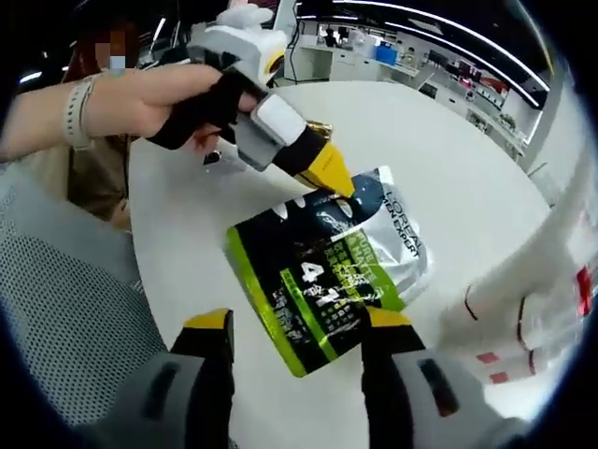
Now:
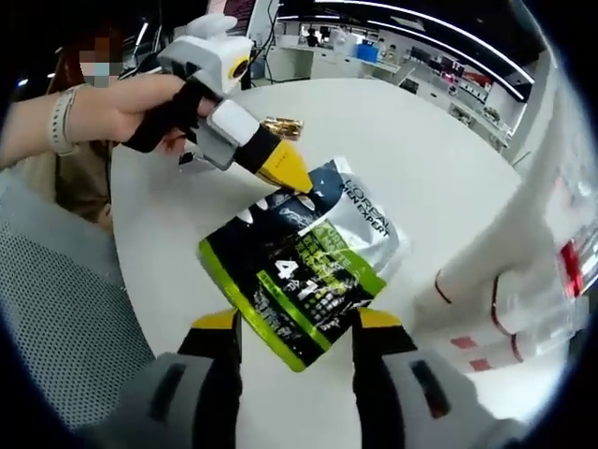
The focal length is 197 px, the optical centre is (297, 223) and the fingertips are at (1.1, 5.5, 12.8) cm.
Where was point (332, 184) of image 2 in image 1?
[372, 194]
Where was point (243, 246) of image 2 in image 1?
[273, 242]
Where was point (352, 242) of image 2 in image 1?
[382, 257]
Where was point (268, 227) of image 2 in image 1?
[302, 226]
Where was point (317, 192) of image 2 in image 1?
[357, 198]
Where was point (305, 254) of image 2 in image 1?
[332, 261]
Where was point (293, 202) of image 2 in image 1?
[331, 205]
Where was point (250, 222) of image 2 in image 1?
[285, 217]
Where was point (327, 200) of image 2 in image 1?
[365, 209]
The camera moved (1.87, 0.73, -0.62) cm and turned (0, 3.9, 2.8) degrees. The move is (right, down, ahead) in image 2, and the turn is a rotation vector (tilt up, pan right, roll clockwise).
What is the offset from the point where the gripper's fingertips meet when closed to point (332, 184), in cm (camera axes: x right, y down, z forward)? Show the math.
In image 1: (372, 194)
Lens distortion: too large to triangulate
Depth by eye ≈ 16.8 cm
Right of the camera = (x - centre x) × depth / focal length = (332 - 297) × 16.8 / 197 = 3.0 cm
Down from the camera = (y - centre y) × depth / focal length = (184 - 223) × 16.8 / 197 = -3.3 cm
From the fingertips = (right, down, depth) - fingertips = (3.0, -3.3, 16.8) - (1.1, 5.5, 12.8) = (1.9, -8.8, 4.0) cm
Would the fingertips close on that exact spot? no
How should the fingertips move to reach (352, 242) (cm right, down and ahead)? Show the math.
In image 1: (382, 257)
Lens distortion: too large to triangulate
Depth by eye ≈ 14.8 cm
Right of the camera ≈ 4.3 cm
Down from the camera ≈ 1.5 cm
From the fingertips = (right, down, depth) - fingertips = (4.3, 1.5, 14.8) - (1.1, 5.5, 12.8) = (3.2, -4.0, 2.0) cm
Would the fingertips close on that exact spot? no
